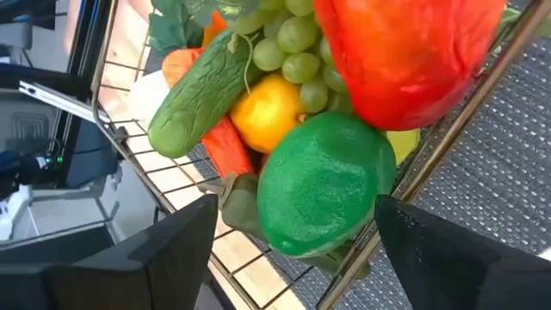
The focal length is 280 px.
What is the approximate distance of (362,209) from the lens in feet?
0.409

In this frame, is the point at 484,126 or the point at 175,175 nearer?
the point at 484,126

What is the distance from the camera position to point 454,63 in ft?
0.302

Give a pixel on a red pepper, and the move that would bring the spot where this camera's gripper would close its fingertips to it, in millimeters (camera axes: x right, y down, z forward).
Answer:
[405, 52], offset (33, -53, -18)

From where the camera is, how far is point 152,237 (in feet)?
0.229

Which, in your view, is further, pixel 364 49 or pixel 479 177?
pixel 479 177

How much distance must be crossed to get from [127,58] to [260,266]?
40.7 centimetres

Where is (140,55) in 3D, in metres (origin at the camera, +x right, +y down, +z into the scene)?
(-0.210, -0.163, 0.448)

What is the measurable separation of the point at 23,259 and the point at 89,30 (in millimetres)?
2105

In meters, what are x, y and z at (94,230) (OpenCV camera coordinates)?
(-1.404, 0.582, 2.202)

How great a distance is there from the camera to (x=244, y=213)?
6.74 inches

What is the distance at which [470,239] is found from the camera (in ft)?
0.223

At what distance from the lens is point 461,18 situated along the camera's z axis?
86 mm

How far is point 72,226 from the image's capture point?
7.081ft

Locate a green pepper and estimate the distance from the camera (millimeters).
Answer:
(323,186), 126 millimeters

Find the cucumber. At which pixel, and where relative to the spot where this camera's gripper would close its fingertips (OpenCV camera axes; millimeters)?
(202, 98), offset (-52, -53, 58)

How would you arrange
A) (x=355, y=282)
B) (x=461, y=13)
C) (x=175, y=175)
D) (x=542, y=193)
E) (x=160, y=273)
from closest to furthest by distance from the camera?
(x=160, y=273), (x=461, y=13), (x=542, y=193), (x=355, y=282), (x=175, y=175)

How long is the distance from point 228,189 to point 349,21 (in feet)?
0.393

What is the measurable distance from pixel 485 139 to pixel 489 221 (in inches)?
2.30

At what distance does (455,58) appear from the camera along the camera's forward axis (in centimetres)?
9.1
